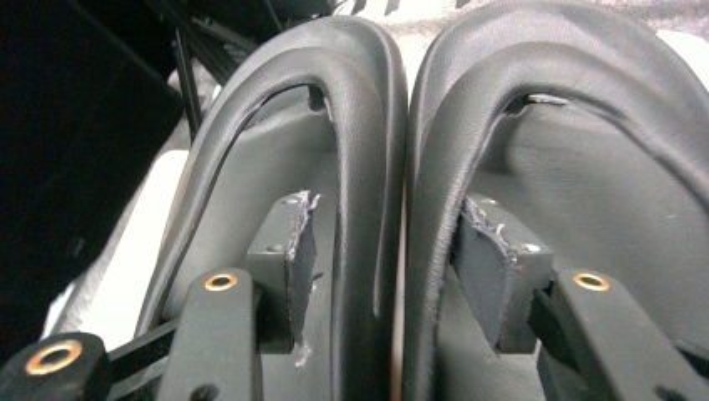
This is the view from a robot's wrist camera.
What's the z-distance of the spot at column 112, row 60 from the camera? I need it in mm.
approx. 1003 mm
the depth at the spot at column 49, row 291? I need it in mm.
approx. 1063 mm
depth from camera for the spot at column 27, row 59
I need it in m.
approx. 0.84 m
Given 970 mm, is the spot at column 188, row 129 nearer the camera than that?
no
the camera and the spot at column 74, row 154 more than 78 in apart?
no
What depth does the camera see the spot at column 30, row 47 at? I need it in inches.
approx. 33 in
